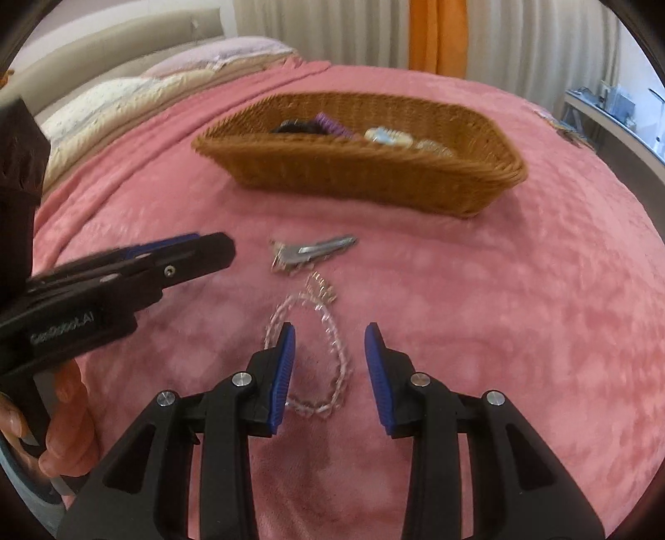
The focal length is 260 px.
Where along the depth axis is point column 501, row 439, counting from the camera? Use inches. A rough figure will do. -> 2 in
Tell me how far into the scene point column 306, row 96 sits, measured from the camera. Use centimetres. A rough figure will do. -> 29 cm
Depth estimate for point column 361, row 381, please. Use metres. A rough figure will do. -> 0.12 m
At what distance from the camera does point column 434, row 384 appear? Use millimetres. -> 75 mm
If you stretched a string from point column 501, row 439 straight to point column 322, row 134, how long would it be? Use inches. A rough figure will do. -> 9 in
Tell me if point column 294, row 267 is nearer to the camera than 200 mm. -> Yes
